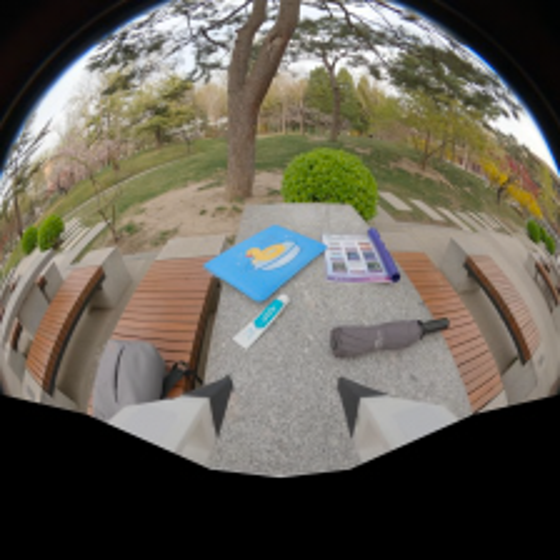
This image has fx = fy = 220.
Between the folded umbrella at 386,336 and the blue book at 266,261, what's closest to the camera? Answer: The nearer to the camera, of the folded umbrella at 386,336 and the blue book at 266,261, is the folded umbrella.
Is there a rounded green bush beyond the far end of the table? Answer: Yes, a rounded green bush stands beyond the far end of the table.
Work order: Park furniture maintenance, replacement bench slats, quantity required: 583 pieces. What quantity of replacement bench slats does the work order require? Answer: 583 pieces
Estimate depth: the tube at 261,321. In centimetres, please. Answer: The tube at 261,321 lies at roughly 50.7 cm from the camera.
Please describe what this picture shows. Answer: The picture shows a grey stone table in a park with a blue item bearing a yellow duck design, a purple-edged booklet, a white and teal tube and a folded grey umbrella on it, with wooden-slatted benches on both sides and trees beyond.
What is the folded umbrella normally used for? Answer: It is normally used to shelter a person from rain.
